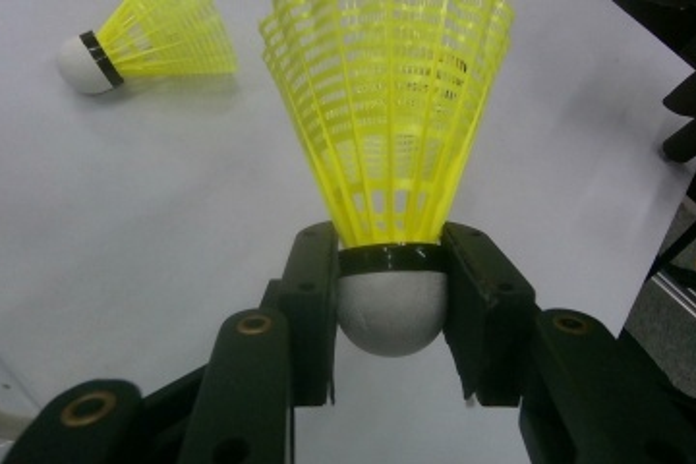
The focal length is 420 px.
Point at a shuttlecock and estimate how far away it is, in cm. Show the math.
Location: (161, 37)
Endpoints: (58, 55), (223, 29)
Apparent size = √((223 − 58)² + (55 − 29)²) = 167 px
True size ≈ 7.8 cm
Depth = focal length × true size / apparent size = 420 × 7.8 / 167 = 19.6 cm
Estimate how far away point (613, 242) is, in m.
0.287
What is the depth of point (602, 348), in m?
0.064
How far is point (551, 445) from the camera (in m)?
0.066
